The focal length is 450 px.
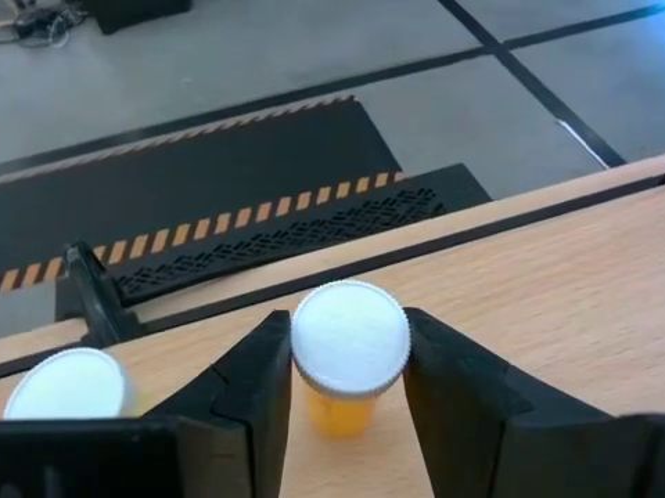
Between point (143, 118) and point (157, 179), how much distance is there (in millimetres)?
380

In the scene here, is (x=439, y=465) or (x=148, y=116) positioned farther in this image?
(x=148, y=116)

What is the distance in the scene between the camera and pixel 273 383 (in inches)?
2.97

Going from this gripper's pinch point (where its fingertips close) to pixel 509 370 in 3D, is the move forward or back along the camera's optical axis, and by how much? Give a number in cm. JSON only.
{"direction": "back", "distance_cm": 3.5}

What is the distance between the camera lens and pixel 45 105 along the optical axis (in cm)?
182.4

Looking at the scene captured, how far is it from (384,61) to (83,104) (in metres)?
1.283

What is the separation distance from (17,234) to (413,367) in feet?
5.505

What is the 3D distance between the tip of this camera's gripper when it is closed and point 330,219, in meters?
0.532

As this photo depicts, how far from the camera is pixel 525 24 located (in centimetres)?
203.0

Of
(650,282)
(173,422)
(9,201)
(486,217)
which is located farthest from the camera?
(9,201)

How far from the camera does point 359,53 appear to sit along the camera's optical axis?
1.960 m

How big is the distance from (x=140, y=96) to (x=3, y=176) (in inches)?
24.28

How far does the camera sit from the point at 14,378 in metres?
0.163

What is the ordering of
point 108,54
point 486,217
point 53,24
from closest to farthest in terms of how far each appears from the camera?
point 486,217 < point 108,54 < point 53,24

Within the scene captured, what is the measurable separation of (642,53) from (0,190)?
2.519m

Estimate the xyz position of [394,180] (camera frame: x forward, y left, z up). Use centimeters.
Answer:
(149.9, -19.9, 22.6)

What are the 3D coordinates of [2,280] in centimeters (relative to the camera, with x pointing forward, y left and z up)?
(129.5, 101.2, -9.5)

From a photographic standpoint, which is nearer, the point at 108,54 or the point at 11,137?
the point at 11,137

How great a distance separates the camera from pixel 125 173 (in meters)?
1.555

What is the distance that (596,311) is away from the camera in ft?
0.565

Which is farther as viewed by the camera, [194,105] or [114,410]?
[194,105]

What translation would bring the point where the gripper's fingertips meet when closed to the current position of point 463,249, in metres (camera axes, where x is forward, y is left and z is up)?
(0.080, -0.051, 0.020)

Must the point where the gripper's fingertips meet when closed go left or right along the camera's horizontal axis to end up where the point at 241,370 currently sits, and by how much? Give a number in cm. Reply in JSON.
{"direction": "left", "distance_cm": 1.8}

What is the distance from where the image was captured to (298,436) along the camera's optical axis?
0.145 meters

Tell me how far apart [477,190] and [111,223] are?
3.926ft

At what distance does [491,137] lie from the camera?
5.297 ft

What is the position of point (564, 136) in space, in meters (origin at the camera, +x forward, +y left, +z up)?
(1.606, -0.800, 0.391)
